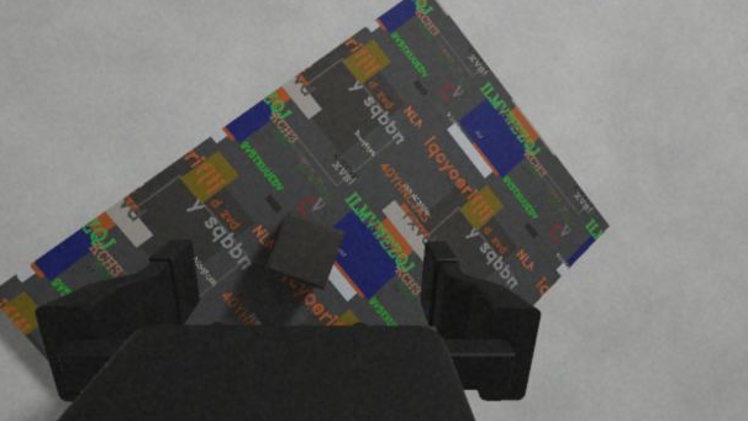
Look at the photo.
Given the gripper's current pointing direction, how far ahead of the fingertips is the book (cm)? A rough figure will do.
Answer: 4 cm
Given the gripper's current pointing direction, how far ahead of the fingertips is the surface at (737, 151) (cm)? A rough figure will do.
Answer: 10 cm
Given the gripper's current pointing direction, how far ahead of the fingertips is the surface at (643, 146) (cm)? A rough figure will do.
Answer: 9 cm
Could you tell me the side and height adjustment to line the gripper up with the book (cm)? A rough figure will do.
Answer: Right by 2 cm, then up by 3 cm
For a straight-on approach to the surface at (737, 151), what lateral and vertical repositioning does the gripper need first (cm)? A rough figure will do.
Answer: Right by 26 cm, then up by 3 cm
